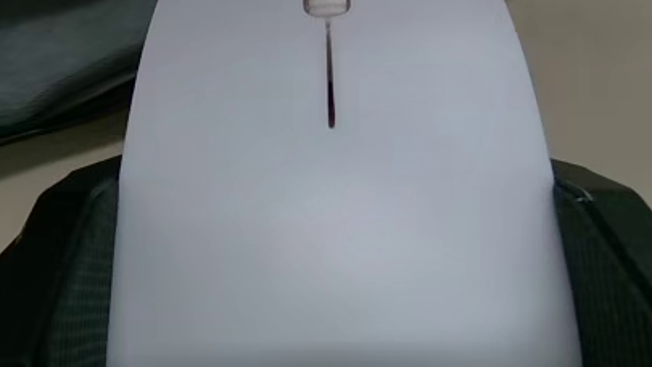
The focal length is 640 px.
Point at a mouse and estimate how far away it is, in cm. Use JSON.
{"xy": [345, 314], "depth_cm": 7.1}
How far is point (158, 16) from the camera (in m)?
0.097
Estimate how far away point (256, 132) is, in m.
0.082
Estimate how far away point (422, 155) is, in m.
0.080
